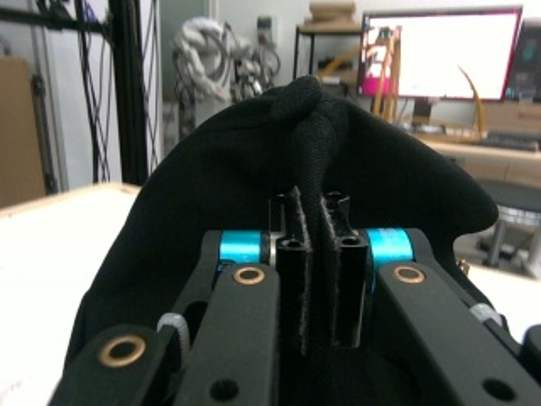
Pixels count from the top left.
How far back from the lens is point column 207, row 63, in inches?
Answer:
Maybe 110.9 in.
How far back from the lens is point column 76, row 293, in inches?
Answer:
Maybe 14.3 in.
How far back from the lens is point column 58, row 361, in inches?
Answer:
Maybe 10.9 in.
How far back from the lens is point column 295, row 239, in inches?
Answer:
Maybe 3.5 in.
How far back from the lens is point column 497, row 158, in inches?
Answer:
Maybe 50.4 in.
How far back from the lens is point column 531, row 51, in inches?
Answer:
Maybe 58.5 in.
